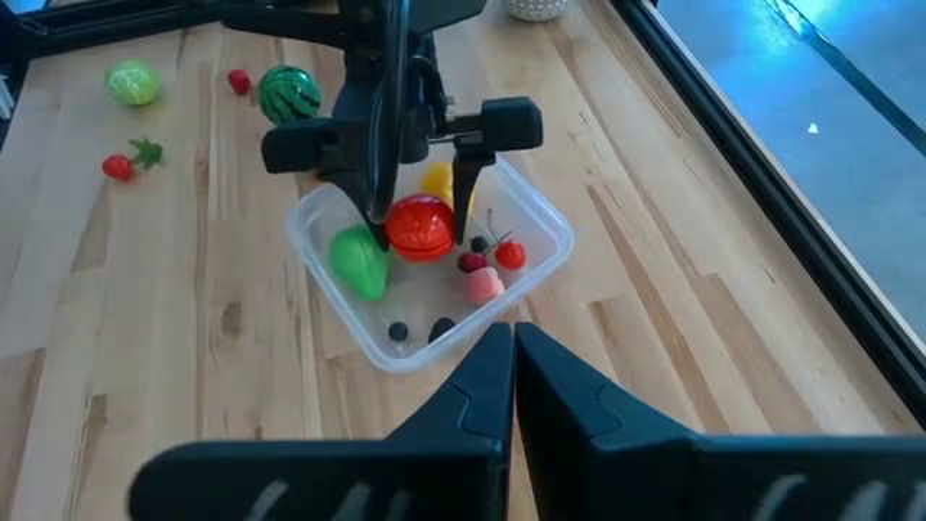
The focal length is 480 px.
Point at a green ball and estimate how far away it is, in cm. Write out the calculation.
Position in the image: (133, 84)
Edge pixels: (133, 60), (133, 104)
Apparent size = 104 - 60 = 44 px
True size ~ 4.7 cm
Depth = focal length * true size / apparent size = 480 * 4.7 / 44 = 51.3 cm
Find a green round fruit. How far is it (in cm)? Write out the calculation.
Position in the image: (287, 89)
Edge pixels: (260, 99), (316, 87)
Apparent size = sqrt((316 - 260)**2 + (99 - 87)**2) = 57 px
True size ~ 5.5 cm
Depth = focal length * true size / apparent size = 480 * 5.5 / 57 = 46.3 cm
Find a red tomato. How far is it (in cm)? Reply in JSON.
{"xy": [117, 165], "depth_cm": 45.7}
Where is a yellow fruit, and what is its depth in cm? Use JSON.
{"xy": [439, 175], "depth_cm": 39.6}
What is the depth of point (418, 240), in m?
0.358
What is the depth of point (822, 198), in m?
1.368
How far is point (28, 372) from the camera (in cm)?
37.7
